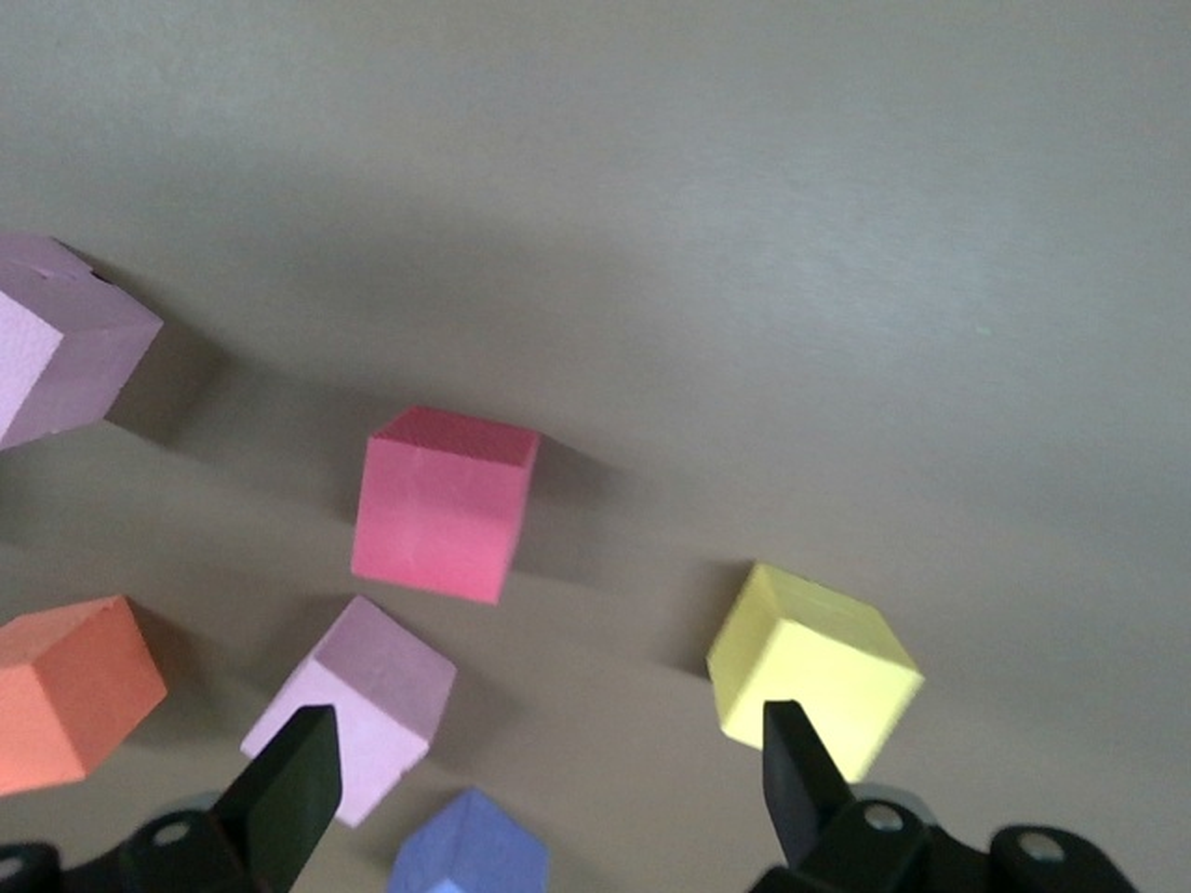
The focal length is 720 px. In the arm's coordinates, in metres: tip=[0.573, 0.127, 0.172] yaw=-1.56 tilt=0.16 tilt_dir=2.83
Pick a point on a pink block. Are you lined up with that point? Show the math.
Pink block: at (356, 707)
Going straight down, the gripper lands at: (591, 479)
Gap right in the picture ~ -0.097 m
Gap up in the picture ~ -0.084 m
Picture right, in the arm's axes = (cos(yaw), sin(yaw)) = (cos(-1.56), sin(-1.56)) = (0.011, -1.000)
Picture up, in the arm's axes = (-sin(yaw), cos(yaw)) = (1.000, 0.011)
Move = gap right * picture right + gap up * picture up = -0.097 * (0.011, -1.000) + (-0.084) * (1.000, 0.011) = (-0.085, 0.096) m
Goal = tip + move = (0.573, 0.127) + (-0.085, 0.096) = (0.488, 0.223) m
Distance to move = sqrt((-0.085)**2 + 0.096**2) = 0.128 m
Lined up (within 0.02 m)? 0.128 >= 0.02, so no
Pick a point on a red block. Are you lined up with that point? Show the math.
Red block: at (443, 503)
Going straight down, the gripper lands at: (591, 479)
Gap right in the picture ~ -0.053 m
Gap up in the picture ~ 0.009 m (as if seen from straight overhead; perspective puts the point's pixel below the landing spot)
Picture right, in the arm's axes = (cos(yaw), sin(yaw)) = (cos(-1.56), sin(-1.56)) = (0.011, -1.000)
Picture up, in the arm's axes = (-sin(yaw), cos(yaw)) = (1.000, 0.011)
Move = gap right * picture right + gap up * picture up = -0.053 * (0.011, -1.000) + 0.009 * (1.000, 0.011) = (0.008, 0.053) m
Goal = tip + move = (0.573, 0.127) + (0.008, 0.053) = (0.581, 0.180) m
Distance to move = sqrt(0.008**2 + 0.053**2) = 0.054 m
Lined up (within 0.02 m)? 0.054 >= 0.02, so no
